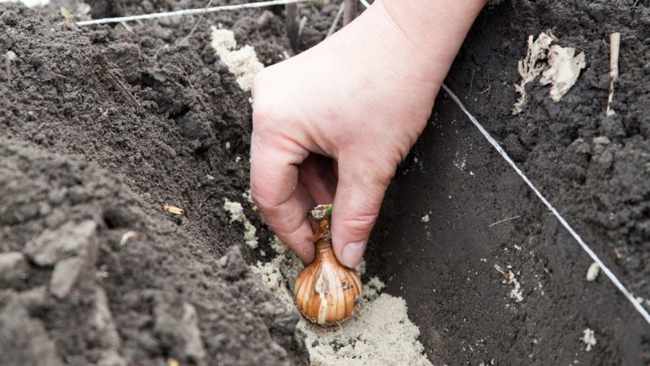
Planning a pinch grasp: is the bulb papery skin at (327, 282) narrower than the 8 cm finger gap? yes
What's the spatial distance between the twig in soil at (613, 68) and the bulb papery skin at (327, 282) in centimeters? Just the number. 19.1
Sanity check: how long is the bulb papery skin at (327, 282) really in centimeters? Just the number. 6.7
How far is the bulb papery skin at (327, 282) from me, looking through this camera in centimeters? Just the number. 55.4
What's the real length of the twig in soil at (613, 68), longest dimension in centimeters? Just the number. 4.2
